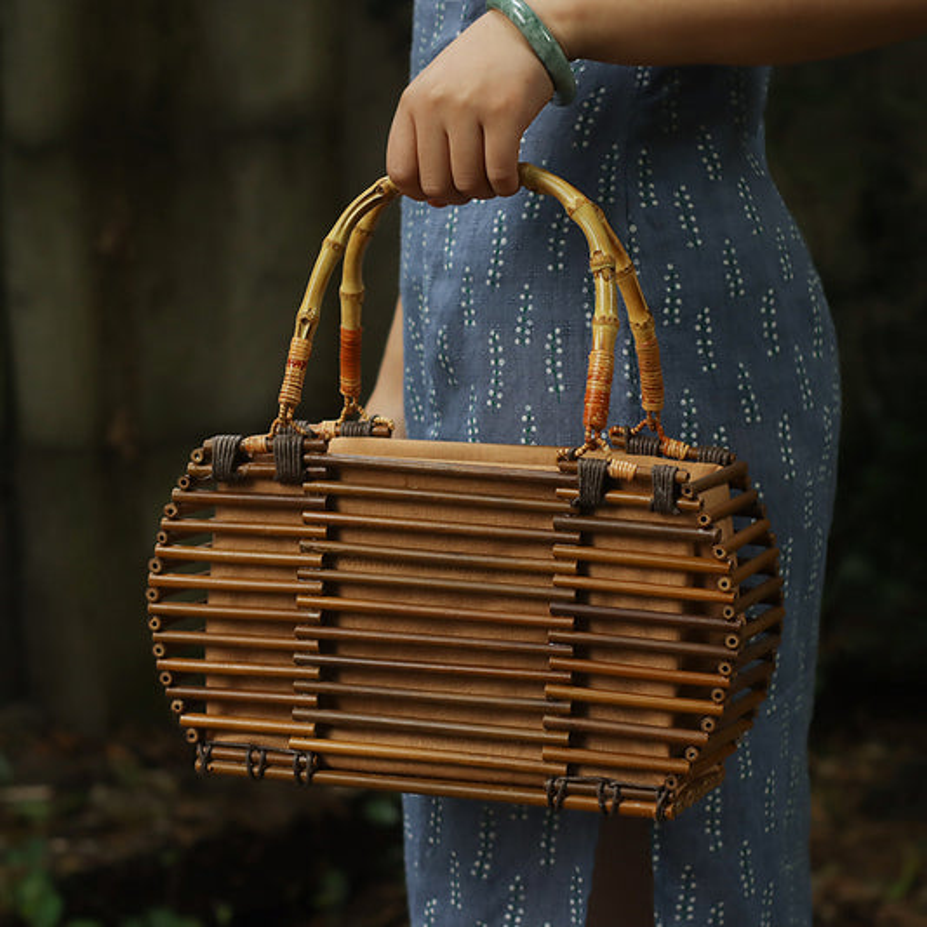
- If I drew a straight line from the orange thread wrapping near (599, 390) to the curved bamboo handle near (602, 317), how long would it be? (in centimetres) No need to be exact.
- 4 centimetres.
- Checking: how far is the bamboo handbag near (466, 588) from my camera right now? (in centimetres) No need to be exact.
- 103 centimetres.
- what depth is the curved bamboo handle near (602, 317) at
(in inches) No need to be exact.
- 41 inches.
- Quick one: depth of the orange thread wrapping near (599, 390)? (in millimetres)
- 1026 millimetres.
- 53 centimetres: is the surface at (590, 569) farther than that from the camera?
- Yep.
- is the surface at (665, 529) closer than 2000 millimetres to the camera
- Yep.
